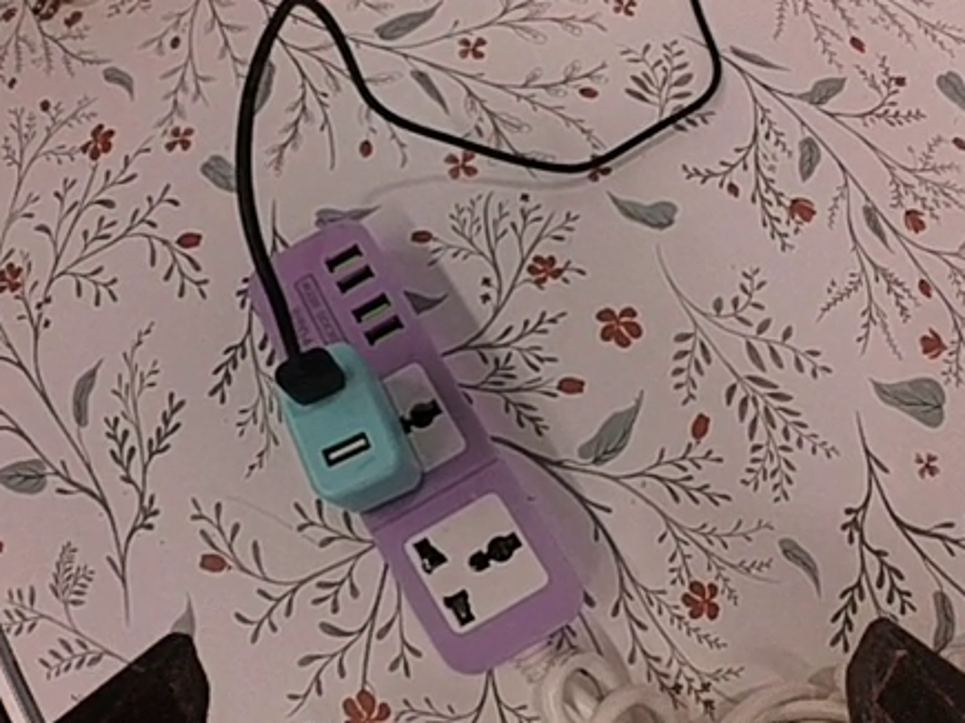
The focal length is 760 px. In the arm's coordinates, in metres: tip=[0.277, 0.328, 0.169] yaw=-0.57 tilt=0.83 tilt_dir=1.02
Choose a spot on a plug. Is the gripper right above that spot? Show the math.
Plug: at (344, 422)
Where the gripper would land: (537, 633)
Error right in the image: about -0.048 m
Error up in the image: about 0.057 m
Image right, in the arm's axes = (cos(yaw), sin(yaw)) = (cos(-0.57), sin(-0.57)) = (0.842, -0.540)
Image up, in the arm's axes = (-sin(yaw), cos(yaw)) = (0.540, 0.842)
Move = error right * image right + error up * image up = -0.048 * (0.842, -0.540) + 0.057 * (0.540, 0.842) = (-0.010, 0.074) m
New position = tip + move = (0.277, 0.328) + (-0.010, 0.074) = (0.267, 0.402) m
Length of the move = sqrt((-0.010)^2 + 0.074^2) = 0.075 m
Lined up (within 0.02 m)? 0.075 >= 0.02, so no
